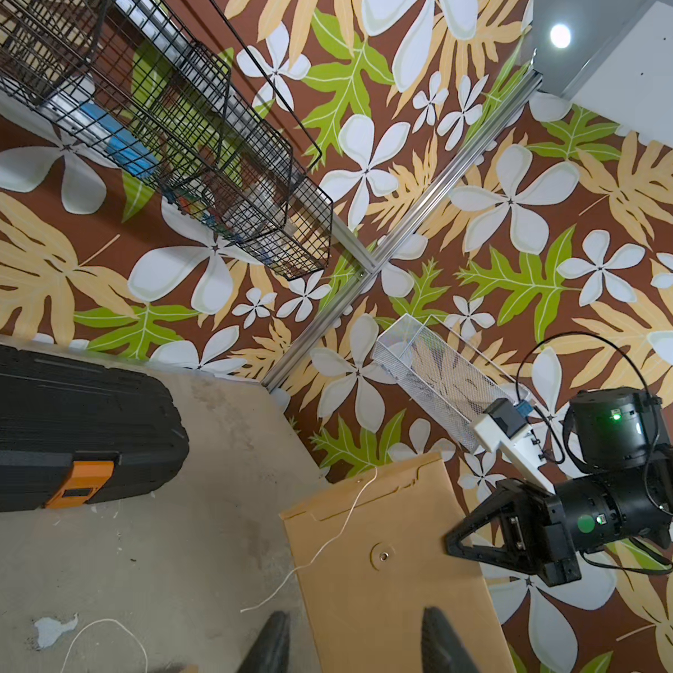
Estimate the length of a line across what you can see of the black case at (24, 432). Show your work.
Physical size ≈ 13.8 cm
Edges: (23, 350), (25, 509)
Size in pixels = √((25 − 23)² + (509 − 350)²) = 159 px
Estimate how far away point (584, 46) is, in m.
0.845
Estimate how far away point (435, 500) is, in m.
0.373
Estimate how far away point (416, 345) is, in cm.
83.8
